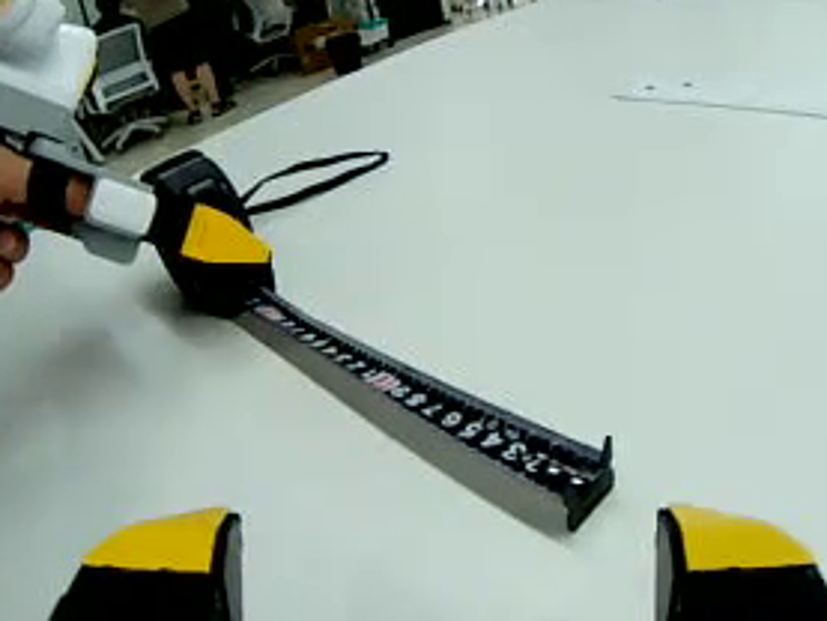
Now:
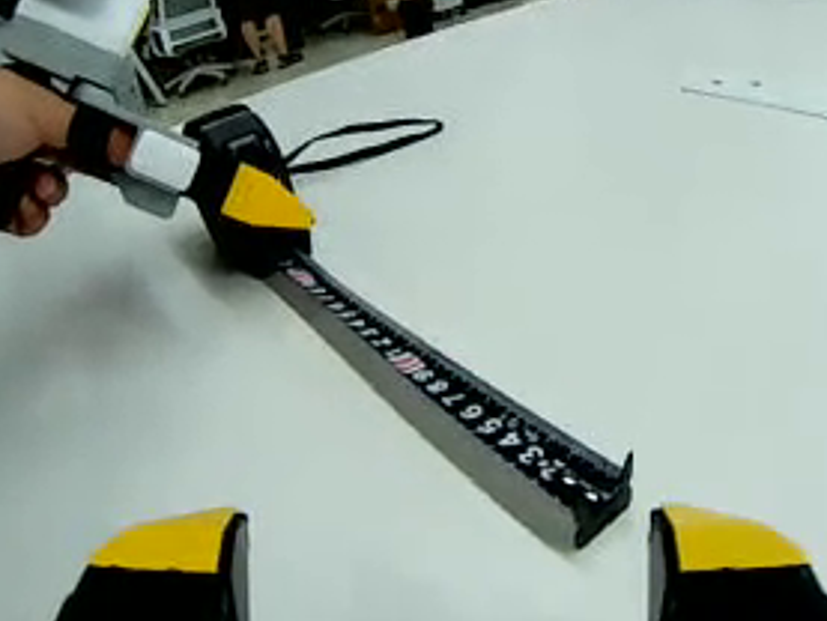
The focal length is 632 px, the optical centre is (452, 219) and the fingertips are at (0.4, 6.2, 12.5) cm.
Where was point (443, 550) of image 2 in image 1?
[439, 549]
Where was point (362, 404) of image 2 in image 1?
[343, 425]
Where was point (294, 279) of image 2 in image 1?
[262, 315]
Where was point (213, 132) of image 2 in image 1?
[171, 180]
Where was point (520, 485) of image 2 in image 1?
[507, 480]
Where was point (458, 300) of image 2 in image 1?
[429, 317]
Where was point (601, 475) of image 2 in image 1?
[584, 460]
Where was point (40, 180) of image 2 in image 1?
[1, 238]
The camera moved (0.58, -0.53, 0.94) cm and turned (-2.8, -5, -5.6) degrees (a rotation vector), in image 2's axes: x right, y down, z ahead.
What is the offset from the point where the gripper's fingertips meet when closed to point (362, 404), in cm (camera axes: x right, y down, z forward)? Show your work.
In image 1: (343, 425)
Lens distortion: too large to triangulate
Estimated depth ≈ 23.4 cm
Right of the camera ≈ -3.4 cm
Down from the camera ≈ 7.1 cm
Offset = (right, down, depth) - fingertips = (-3.4, 7.1, 23.4) - (0.4, 6.2, 12.5) = (-3.8, 0.9, 10.9) cm
Would closing now pinch that exact spot? no
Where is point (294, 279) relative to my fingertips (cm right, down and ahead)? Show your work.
In image 1: (262, 315)
Lens distortion: too large to triangulate
Estimated depth ≈ 30.9 cm
Right of the camera ≈ -7.9 cm
Down from the camera ≈ 3.0 cm
Offset = (right, down, depth) - fingertips = (-7.9, 3.0, 30.9) - (0.4, 6.2, 12.5) = (-8.3, -3.2, 18.4) cm
Would closing now pinch that exact spot? no
